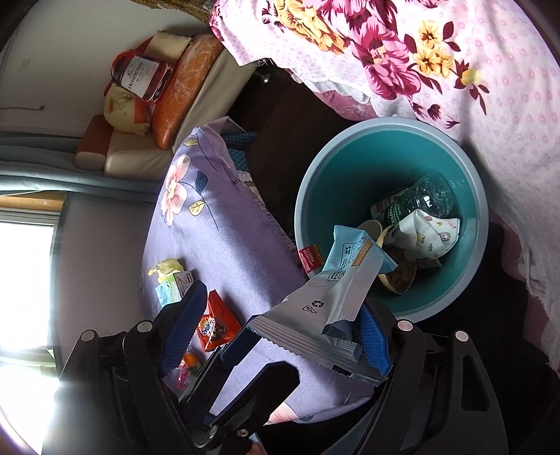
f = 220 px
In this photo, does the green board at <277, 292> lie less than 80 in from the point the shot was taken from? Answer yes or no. Can't see any green board.
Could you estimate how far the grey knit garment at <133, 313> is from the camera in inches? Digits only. Not visible.
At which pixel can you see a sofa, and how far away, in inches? <138, 150>, 35.4 in
